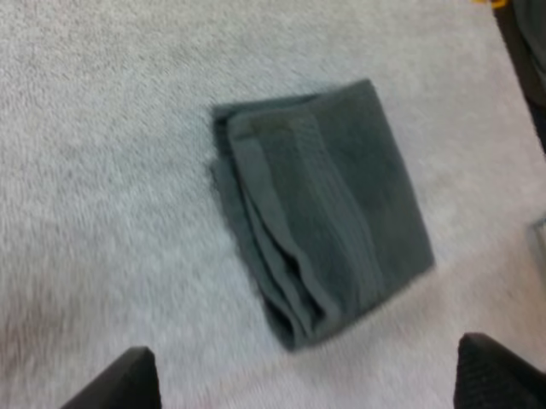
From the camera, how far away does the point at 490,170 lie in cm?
47.2

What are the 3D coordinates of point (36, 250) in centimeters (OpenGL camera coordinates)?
(-10.9, -1.6, -23.1)

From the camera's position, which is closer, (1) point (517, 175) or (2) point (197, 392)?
(2) point (197, 392)

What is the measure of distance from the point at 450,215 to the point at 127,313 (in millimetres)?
273

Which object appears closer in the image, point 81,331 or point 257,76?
point 81,331

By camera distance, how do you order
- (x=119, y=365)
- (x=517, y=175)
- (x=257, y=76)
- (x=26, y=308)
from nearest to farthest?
(x=119, y=365)
(x=26, y=308)
(x=257, y=76)
(x=517, y=175)

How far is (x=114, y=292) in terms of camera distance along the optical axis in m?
0.247

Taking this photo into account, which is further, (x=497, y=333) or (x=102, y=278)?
(x=497, y=333)

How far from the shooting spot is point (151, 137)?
0.910 feet

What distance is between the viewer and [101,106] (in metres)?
0.266

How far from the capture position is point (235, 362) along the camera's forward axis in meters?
0.274

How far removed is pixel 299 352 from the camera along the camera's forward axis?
298 mm

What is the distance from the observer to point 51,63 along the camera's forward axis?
255mm

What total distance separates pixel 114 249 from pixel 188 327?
5.4 cm

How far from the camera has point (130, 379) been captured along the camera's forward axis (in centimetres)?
8.3

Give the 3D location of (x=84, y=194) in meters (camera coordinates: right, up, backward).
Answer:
(-0.095, 0.009, -0.249)

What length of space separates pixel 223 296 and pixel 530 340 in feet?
0.968

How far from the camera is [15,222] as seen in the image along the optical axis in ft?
0.748

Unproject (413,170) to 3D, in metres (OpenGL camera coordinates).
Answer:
(0.100, 0.033, -0.402)

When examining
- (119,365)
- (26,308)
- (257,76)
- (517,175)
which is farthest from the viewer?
(517,175)

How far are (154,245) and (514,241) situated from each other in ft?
1.105

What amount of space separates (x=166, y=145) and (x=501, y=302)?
30.2cm

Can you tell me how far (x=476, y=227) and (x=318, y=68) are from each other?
7.54 inches
